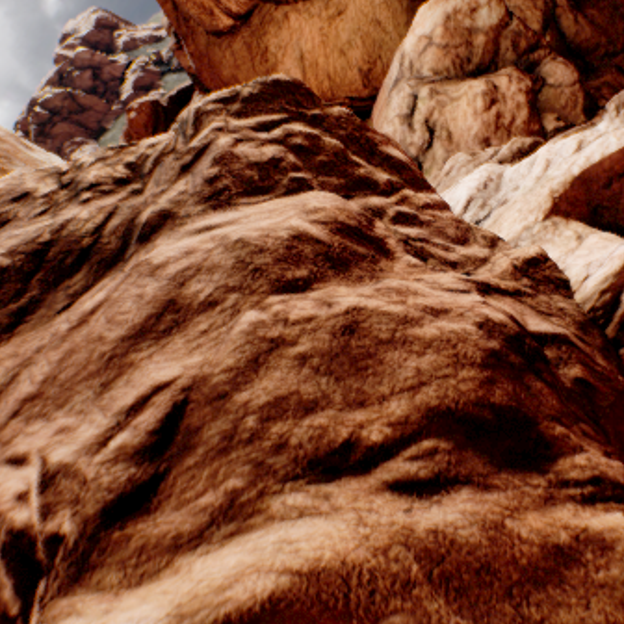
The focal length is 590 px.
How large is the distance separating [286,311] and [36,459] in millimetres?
3587

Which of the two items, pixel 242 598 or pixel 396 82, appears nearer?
pixel 242 598

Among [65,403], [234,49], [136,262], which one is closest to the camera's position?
[65,403]

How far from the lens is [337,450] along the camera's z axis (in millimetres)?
7277

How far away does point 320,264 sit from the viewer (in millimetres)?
9801

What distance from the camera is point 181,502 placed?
7.53m

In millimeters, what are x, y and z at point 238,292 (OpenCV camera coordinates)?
(-1025, -342, 9351)

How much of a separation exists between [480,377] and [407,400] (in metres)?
1.00

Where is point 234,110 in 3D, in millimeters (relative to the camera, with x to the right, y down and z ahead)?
(-1769, -4880, 14391)

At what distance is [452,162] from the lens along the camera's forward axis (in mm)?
17821

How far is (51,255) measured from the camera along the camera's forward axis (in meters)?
13.2

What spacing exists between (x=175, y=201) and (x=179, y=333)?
408cm

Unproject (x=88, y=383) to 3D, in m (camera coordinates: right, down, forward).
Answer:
(-3.03, 0.93, 9.33)

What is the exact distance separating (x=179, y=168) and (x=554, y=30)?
2081cm

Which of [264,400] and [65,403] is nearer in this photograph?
[264,400]

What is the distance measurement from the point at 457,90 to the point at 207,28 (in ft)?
49.1

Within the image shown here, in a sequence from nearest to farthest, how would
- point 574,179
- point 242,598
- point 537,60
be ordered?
point 242,598
point 574,179
point 537,60

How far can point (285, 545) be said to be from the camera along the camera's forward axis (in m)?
6.49

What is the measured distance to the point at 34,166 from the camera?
29658 mm

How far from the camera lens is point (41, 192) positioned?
49.7 feet

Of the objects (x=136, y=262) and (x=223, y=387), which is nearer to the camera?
(x=223, y=387)

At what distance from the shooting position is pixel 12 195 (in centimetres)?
1532

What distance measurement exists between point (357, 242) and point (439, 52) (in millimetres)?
16247
